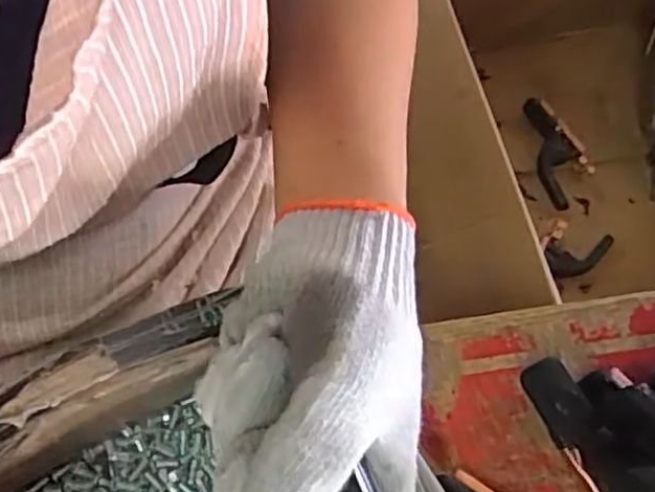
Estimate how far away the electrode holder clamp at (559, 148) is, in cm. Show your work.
Edge pixels: (537, 97), (563, 212)
Actual size: about 12.2 cm
Apparent size = sqrt((563 - 537)^2 + (212 - 97)^2) = 118 px
Focal length: about 710 px
Distance = focal length * actual size / apparent size = 710 * 12.2 / 118 = 73.4 cm
